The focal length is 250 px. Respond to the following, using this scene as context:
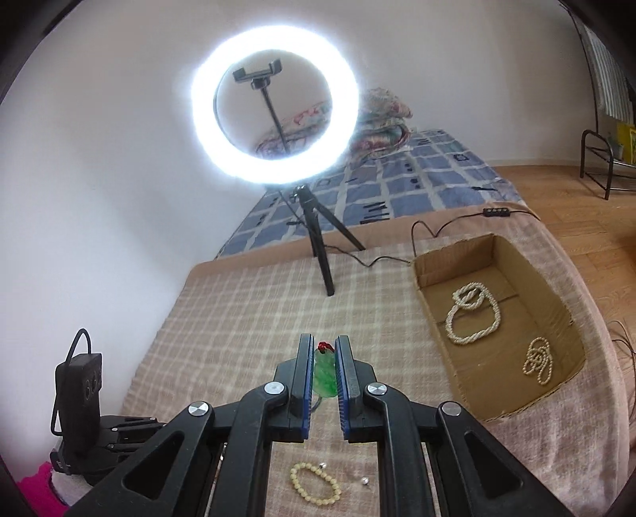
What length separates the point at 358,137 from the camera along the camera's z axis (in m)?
0.957

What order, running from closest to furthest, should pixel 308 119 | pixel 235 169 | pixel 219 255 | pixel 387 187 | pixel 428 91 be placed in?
pixel 235 169 → pixel 387 187 → pixel 219 255 → pixel 308 119 → pixel 428 91

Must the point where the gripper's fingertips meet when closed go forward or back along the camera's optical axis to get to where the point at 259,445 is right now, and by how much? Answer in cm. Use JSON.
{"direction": "back", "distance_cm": 7.7}

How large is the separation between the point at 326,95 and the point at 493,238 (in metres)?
1.404

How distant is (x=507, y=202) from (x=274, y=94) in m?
1.472

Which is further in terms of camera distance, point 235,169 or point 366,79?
point 366,79

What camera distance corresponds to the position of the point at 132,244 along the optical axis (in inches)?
20.54

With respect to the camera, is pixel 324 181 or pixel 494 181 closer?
pixel 494 181

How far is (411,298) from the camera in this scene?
1.243ft

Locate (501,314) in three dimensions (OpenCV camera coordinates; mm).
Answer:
(263, 55, 279)

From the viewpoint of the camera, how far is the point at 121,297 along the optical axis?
18.71 inches

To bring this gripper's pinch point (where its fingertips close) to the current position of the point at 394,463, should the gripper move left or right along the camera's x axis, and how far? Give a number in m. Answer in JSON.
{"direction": "right", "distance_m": 0.018}

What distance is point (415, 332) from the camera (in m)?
0.329

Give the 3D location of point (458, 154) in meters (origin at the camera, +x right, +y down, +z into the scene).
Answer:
(0.572, -0.500, 0.796)

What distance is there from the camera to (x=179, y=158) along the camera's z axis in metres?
0.682

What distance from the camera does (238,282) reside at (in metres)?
0.592

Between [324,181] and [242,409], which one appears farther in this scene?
[324,181]

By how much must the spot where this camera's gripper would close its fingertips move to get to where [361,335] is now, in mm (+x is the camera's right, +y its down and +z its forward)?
(62, 53, 232)

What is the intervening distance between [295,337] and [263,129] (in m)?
1.303

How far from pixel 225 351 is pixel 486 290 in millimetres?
465

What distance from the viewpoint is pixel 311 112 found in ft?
2.997

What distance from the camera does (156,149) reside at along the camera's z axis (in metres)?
0.584

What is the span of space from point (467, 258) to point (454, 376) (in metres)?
0.220

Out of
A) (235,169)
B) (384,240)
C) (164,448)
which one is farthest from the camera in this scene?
(384,240)

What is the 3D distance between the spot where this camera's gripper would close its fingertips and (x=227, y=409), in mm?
67

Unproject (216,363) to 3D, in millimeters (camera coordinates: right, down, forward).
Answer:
(-196, 165, 417)

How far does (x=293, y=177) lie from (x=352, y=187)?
1.702 feet
